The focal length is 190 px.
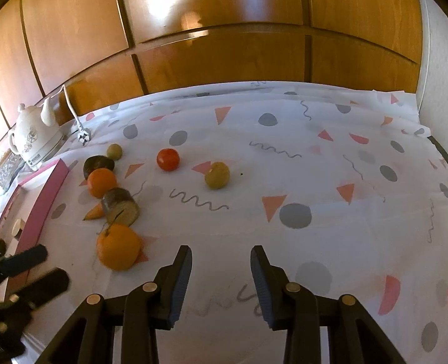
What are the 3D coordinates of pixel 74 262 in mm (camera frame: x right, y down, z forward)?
(-159, 81, 145)

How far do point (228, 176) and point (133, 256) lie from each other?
0.121 meters

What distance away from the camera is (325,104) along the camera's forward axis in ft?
0.882

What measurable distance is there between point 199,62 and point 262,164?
30.7 centimetres

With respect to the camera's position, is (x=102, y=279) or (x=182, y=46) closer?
(x=102, y=279)

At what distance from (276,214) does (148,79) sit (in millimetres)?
431

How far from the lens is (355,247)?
5.23 inches

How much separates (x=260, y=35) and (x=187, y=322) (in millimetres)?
478

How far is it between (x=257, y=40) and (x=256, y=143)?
0.880 feet

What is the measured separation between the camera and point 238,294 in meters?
0.122

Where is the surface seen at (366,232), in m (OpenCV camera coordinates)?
(0.135, 0.044, 0.141)

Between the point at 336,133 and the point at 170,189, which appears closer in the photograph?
the point at 170,189

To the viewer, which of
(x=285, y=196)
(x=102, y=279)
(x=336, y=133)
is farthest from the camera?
(x=336, y=133)

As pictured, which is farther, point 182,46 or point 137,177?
point 182,46

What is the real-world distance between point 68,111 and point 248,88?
0.540 meters

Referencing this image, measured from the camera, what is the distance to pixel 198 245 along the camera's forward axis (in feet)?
0.514

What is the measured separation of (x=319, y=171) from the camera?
0.674 ft

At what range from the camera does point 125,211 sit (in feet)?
0.551

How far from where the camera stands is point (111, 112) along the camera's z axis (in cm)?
40.8

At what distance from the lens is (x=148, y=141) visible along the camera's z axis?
295mm

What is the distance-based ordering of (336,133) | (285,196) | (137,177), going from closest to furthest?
(285,196), (137,177), (336,133)

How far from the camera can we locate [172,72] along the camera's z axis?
389 mm

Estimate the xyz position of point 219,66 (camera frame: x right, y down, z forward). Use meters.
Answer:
(-0.008, -0.260, 0.377)
